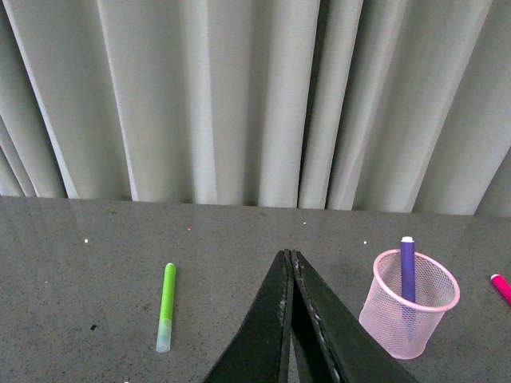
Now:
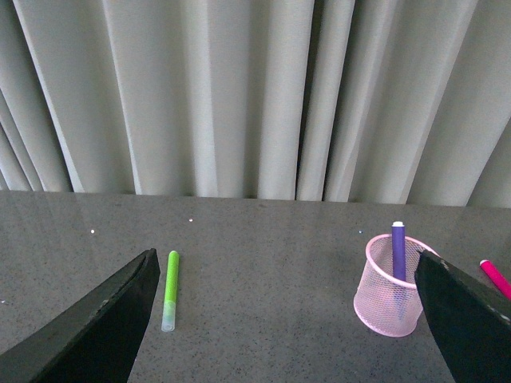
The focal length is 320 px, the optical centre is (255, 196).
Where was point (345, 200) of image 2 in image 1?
[349, 208]
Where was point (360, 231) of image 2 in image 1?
[365, 242]
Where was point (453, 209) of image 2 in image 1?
[461, 218]
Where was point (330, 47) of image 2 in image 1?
[336, 50]
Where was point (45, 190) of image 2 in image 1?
[39, 196]
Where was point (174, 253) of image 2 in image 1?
[171, 265]
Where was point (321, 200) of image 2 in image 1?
[324, 208]
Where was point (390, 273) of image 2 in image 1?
[399, 292]
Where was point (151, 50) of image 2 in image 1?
[148, 52]
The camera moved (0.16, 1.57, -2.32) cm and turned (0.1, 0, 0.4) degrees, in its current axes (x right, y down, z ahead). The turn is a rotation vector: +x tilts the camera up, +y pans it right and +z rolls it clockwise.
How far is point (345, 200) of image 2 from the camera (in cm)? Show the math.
In image 1: (349, 208)
Lens distortion: small
With the camera's turn undone = (349, 208) rotated by (-0.1, 0, -0.4) degrees = (349, 208)
Shift in y = 208 − 200 = 8 px, too small to triangulate
Depth ≈ 67.2 cm
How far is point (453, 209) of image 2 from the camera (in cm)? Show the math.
In image 1: (461, 218)
Lens distortion: small
With the camera's turn undone = (461, 218) rotated by (-0.1, 0, -0.4) degrees = (461, 217)
Shift in x = 461 − 453 = 8 px, too small to triangulate
Depth ≈ 67.0 cm
